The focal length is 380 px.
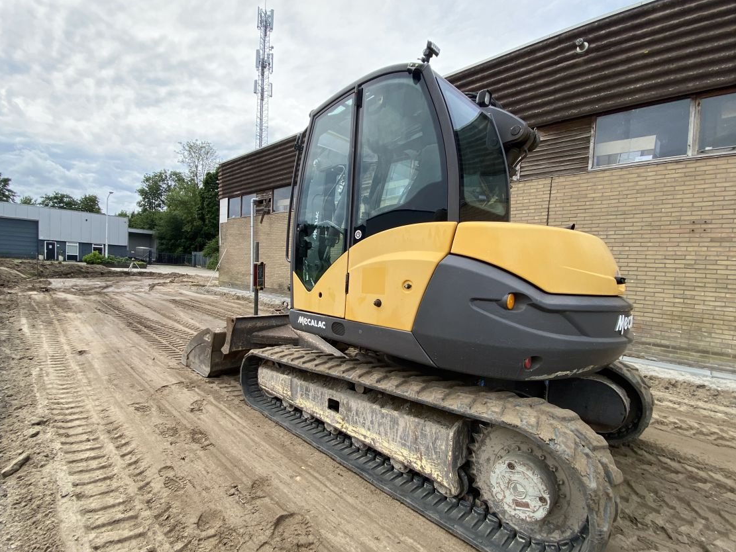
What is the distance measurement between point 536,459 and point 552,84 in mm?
7965

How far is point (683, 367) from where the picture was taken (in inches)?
236

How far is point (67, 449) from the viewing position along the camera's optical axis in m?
2.82

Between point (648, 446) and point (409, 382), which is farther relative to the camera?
point (648, 446)

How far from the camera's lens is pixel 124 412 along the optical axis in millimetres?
3562

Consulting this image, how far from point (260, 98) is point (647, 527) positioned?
43.5m

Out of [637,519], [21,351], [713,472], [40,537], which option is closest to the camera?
[40,537]

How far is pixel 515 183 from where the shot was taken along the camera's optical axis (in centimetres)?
823

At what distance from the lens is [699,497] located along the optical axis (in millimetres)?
2714

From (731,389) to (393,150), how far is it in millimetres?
5497

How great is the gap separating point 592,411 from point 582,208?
5404mm

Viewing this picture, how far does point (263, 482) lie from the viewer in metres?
2.58

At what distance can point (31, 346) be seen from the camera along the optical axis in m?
5.71

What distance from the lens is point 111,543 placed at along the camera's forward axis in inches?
75.7

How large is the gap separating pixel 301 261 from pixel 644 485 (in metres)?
3.17

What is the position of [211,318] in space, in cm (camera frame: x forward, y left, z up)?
(884, 378, -103)

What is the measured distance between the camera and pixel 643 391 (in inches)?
124

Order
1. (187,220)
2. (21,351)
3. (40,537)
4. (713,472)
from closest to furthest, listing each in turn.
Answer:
1. (40,537)
2. (713,472)
3. (21,351)
4. (187,220)

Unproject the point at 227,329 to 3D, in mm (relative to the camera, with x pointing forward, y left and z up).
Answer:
(4447, 1709, -648)

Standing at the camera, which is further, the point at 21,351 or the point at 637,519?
the point at 21,351

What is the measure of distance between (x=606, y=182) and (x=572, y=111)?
1535mm

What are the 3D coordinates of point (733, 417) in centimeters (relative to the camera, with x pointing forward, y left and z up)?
(424, -392, -153)
